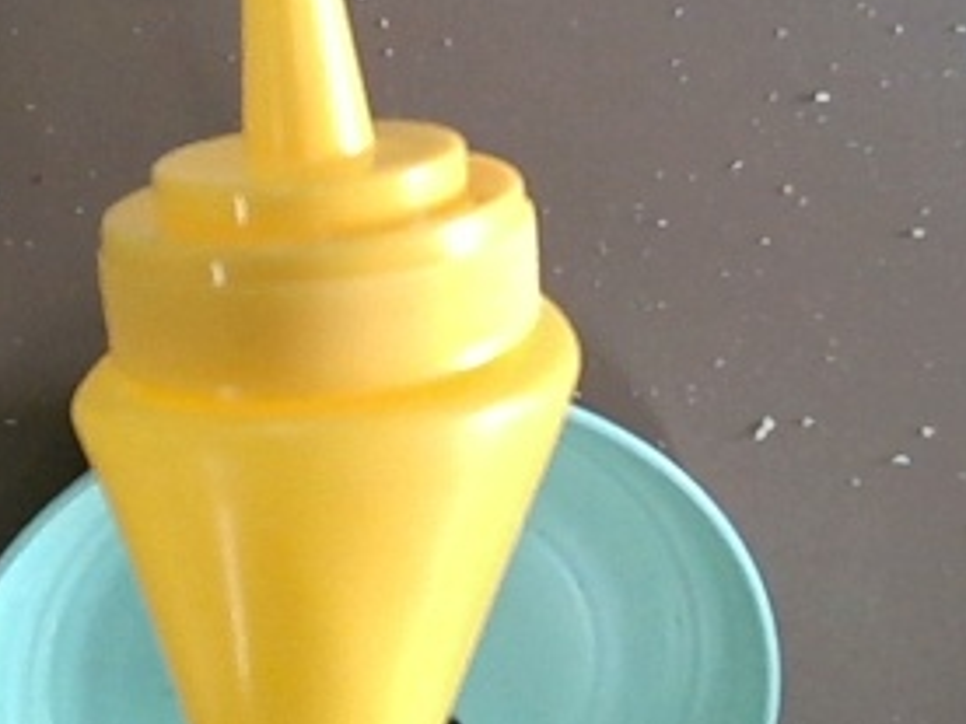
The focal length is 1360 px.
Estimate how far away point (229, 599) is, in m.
0.109
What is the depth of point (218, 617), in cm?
11.0
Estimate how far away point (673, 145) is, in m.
0.299
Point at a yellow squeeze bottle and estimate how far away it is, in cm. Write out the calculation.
Pixel: (320, 407)
Edge pixels: (74, 417), (517, 538)
Size in the image = sqrt((517 - 74)**2 + (538 - 417)**2) = 459 px
Actual size ~ 3.9 cm
Distance = focal length * actual size / size in the image = 1360 * 3.9 / 459 = 11.6 cm
